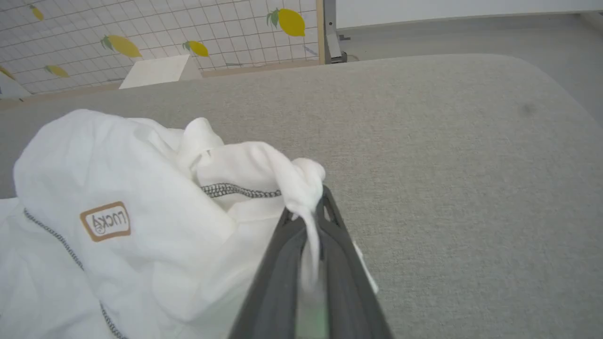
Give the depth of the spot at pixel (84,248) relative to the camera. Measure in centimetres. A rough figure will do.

roughly 16 centimeters

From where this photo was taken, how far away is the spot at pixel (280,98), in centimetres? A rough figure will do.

roughly 31 centimeters

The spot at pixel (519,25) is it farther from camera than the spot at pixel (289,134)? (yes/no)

yes

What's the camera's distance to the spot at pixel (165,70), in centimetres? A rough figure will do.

roughly 78 centimeters

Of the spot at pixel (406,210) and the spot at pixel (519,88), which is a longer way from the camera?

the spot at pixel (519,88)

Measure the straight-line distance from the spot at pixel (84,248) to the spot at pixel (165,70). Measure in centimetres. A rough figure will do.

roughly 80 centimeters

